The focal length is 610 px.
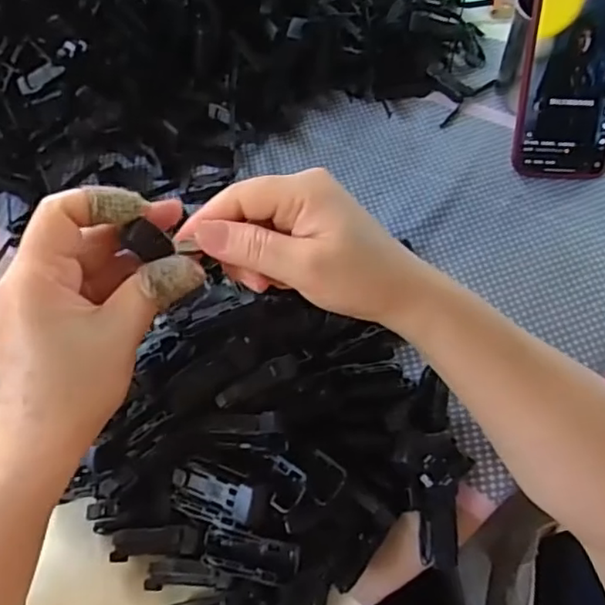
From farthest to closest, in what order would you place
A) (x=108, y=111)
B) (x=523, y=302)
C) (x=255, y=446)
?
(x=108, y=111) > (x=523, y=302) > (x=255, y=446)

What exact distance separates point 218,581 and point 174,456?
0.211 feet

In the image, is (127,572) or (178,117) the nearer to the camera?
(127,572)

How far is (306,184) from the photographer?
10.86 inches

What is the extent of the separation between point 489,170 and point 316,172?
25.5 cm

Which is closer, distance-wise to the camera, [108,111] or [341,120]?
[108,111]

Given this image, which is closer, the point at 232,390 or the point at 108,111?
the point at 232,390

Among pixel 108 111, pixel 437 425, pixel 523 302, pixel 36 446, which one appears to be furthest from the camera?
pixel 108 111

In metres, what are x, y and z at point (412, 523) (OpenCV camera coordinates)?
(0.060, 0.120, 0.337)

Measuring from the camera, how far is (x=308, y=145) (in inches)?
20.11

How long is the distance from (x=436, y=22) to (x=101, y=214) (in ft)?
1.35

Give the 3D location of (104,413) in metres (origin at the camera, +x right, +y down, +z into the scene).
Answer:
(-0.085, 0.047, 0.270)

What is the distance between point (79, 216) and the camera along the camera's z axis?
0.26m

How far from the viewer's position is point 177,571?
0.32 metres

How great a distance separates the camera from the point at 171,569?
0.32 metres

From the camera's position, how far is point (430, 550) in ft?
1.06

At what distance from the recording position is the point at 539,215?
46.0cm

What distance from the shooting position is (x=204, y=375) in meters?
0.32

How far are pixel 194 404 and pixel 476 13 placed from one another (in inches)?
20.89

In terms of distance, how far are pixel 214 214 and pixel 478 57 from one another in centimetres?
40.3

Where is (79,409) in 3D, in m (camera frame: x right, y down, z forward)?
(-0.093, 0.044, 0.261)

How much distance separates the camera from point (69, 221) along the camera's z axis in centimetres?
25.7

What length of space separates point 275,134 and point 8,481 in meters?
0.35
